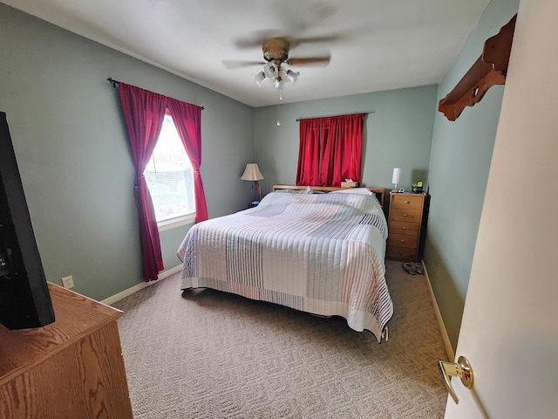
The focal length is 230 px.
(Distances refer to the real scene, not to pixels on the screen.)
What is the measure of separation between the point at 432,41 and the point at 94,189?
130 inches

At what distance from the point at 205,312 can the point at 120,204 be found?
1.37 m

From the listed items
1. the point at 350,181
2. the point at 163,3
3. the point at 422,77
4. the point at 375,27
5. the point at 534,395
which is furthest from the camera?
the point at 350,181

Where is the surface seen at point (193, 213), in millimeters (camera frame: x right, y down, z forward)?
(-1191, 55, 3209)

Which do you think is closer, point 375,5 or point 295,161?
point 375,5

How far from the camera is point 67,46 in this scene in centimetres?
186

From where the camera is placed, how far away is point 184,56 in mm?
2295

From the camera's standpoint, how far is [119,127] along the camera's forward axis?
7.39 feet

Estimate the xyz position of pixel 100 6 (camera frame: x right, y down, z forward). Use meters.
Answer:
(-1.23, -1.39, 1.57)

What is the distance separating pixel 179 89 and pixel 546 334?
3.40 metres

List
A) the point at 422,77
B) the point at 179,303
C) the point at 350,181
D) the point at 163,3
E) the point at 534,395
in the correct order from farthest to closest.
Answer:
the point at 350,181, the point at 422,77, the point at 179,303, the point at 163,3, the point at 534,395

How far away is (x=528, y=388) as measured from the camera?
365mm

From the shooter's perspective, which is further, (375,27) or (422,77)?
(422,77)

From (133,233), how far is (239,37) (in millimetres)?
2162

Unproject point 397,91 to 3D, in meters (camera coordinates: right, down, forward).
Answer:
(1.70, -1.70, 3.30)

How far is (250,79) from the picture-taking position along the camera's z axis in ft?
9.54

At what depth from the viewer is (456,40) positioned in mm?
2000

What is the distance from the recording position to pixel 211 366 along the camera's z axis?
1.54 metres

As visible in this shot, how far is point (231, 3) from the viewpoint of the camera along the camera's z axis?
1.54m

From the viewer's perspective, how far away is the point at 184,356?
1618 millimetres

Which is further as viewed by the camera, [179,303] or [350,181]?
[350,181]

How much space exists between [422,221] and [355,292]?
7.09 ft

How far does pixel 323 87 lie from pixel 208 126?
1733 mm
